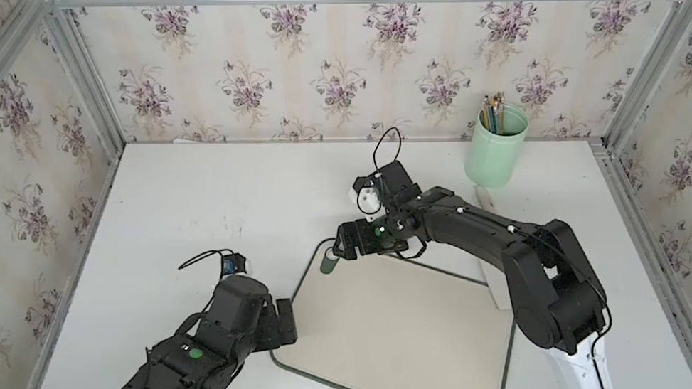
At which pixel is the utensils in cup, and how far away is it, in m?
(493, 107), 1.050 m
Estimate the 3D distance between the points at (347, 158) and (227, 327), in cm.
65.9
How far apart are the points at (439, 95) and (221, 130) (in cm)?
52.3
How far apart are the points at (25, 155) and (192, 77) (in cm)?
36.7
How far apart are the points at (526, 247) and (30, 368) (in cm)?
87.8
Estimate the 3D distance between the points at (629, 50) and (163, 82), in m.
1.00
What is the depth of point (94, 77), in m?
1.10
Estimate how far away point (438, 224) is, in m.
0.73
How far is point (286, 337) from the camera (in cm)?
77.6
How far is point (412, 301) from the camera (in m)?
0.96
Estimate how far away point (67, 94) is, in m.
1.08
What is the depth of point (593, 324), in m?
0.61
